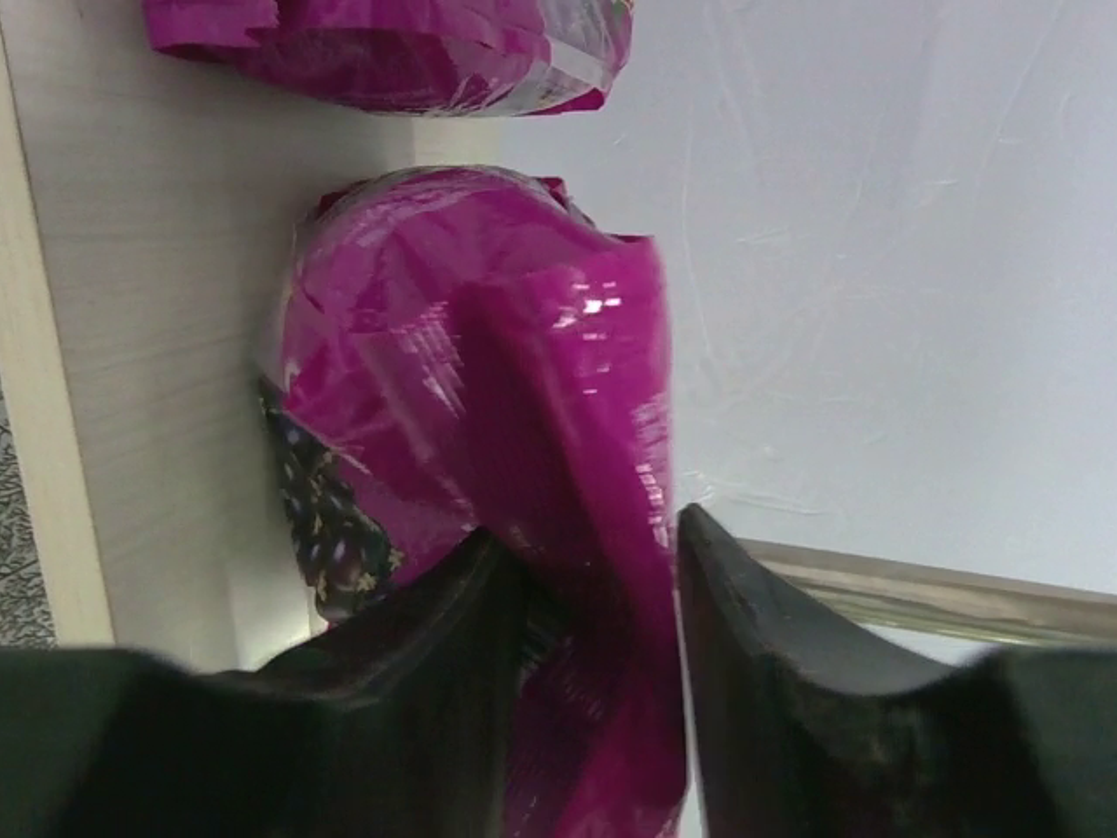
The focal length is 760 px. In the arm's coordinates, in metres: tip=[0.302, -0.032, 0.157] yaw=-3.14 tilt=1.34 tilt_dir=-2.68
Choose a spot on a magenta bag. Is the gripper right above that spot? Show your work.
Magenta bag: pixel (388, 56)
Where the gripper would land: (306, 481)
Error right in the image ≈ 0.019 m
Error up in the image ≈ 0.084 m
Image right, in the arm's axes = (cos(yaw), sin(yaw)) = (cos(-3.14), sin(-3.14)) = (-1.000, -0.002)
Image up, in the arm's axes = (-sin(yaw), cos(yaw)) = (0.002, -1.000)
Move = error right × image right + error up × image up = 0.019 × (-1.000, -0.002) + 0.084 × (0.002, -1.000) = (-0.019, -0.084) m
Goal = tip + move = (0.302, -0.032) + (-0.019, -0.084) = (0.283, -0.116) m
Length of the move = √((-0.019)² + (-0.084)²) = 0.086 m
Lined up (within 0.02 m)? 0.086 ≥ 0.02, so no
